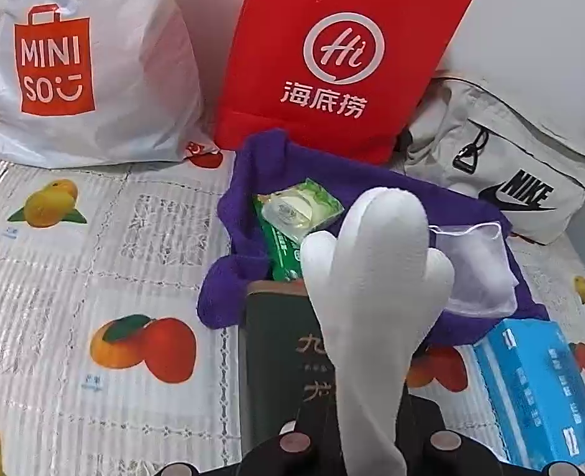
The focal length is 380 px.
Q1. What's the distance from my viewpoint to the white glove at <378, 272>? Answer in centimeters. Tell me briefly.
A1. Approximately 5.6 centimetres.

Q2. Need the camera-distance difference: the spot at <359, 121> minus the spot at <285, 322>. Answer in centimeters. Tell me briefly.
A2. 19.6 centimetres behind.

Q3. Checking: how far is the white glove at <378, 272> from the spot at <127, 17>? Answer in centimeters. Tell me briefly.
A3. Straight line: 29.7 centimetres.

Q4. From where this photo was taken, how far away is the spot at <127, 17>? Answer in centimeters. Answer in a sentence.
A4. The depth is 24.3 centimetres.

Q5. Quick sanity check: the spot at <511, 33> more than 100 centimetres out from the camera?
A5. no

